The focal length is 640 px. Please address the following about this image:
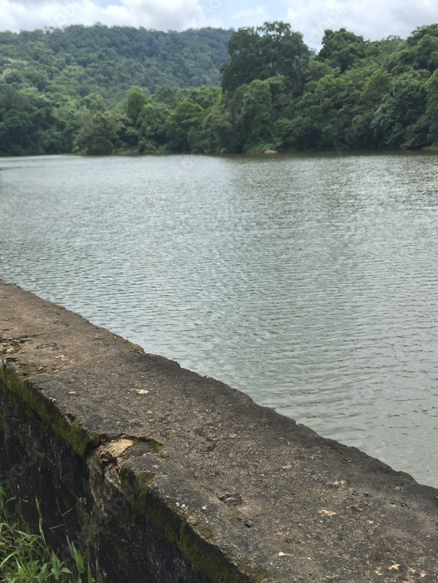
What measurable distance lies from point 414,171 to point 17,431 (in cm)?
2767

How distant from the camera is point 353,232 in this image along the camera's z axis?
13.6 metres

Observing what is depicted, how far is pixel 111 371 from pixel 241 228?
1274 cm

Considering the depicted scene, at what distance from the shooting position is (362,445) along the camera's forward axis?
5.18 metres

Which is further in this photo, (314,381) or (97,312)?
(97,312)

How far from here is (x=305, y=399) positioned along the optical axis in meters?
6.02

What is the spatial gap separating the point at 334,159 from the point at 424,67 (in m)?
15.2

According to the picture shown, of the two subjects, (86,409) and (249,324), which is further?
(249,324)

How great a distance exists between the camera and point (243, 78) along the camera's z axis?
71434 millimetres

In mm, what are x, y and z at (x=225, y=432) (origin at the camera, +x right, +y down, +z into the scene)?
(19, 422, 1927)

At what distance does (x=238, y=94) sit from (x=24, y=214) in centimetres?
5014

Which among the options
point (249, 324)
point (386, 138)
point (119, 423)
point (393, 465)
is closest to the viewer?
point (119, 423)

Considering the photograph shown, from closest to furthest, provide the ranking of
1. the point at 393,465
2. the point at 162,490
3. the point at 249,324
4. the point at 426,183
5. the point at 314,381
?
the point at 162,490
the point at 393,465
the point at 314,381
the point at 249,324
the point at 426,183

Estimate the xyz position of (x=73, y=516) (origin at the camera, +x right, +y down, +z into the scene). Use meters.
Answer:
(-0.43, 0.66, 1.88)

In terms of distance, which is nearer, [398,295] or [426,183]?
[398,295]

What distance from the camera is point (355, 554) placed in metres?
1.35

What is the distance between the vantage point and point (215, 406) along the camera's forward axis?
2123mm

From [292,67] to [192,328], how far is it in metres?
66.0

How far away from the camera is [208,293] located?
31.1 ft

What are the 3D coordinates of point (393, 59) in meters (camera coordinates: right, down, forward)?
(14.49, -19.27, 52.60)

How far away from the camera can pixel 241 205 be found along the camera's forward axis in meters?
19.4

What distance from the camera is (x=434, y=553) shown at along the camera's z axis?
4.44 feet

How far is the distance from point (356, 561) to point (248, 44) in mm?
75047
